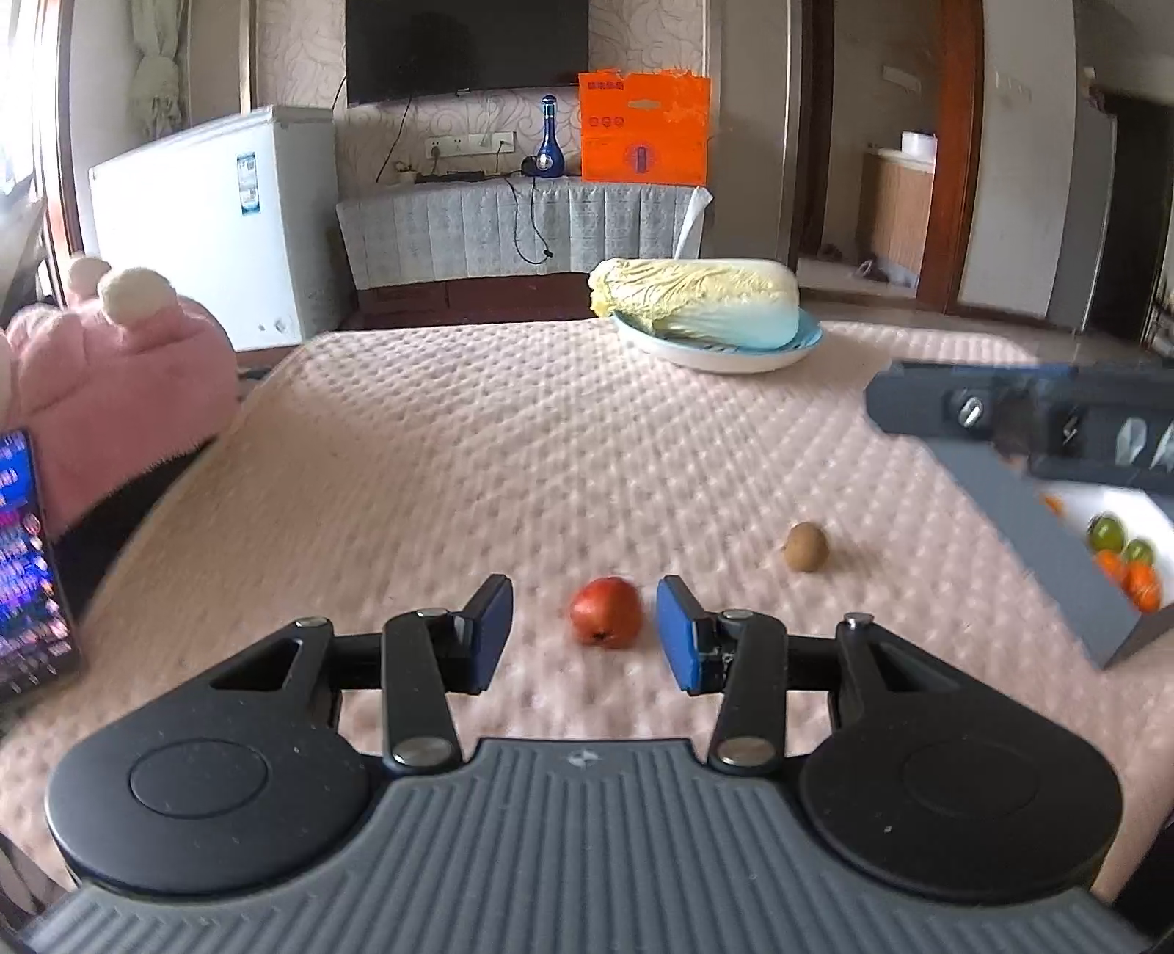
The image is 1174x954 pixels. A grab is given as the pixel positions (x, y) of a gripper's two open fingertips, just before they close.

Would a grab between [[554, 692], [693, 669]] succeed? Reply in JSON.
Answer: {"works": false, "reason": "misses"}

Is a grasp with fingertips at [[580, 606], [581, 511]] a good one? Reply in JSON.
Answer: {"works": false, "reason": "finger_hits_object"}

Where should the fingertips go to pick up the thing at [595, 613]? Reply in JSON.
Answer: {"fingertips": [[537, 625], [674, 623]]}

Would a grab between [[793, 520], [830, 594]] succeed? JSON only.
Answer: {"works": true}

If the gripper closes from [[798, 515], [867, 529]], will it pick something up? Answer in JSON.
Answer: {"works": false, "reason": "misses"}

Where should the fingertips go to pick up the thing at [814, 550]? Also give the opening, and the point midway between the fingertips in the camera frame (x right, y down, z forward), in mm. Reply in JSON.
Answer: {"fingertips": [[765, 543], [844, 569]], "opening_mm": 45, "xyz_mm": [115, 51, 268]}

